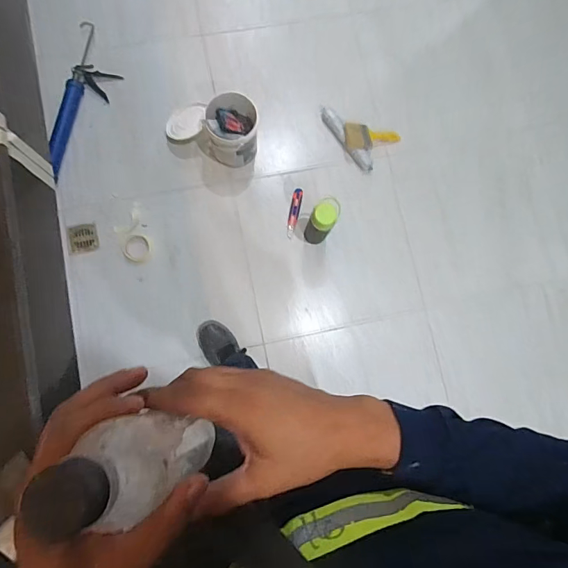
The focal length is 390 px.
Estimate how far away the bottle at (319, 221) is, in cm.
131.9
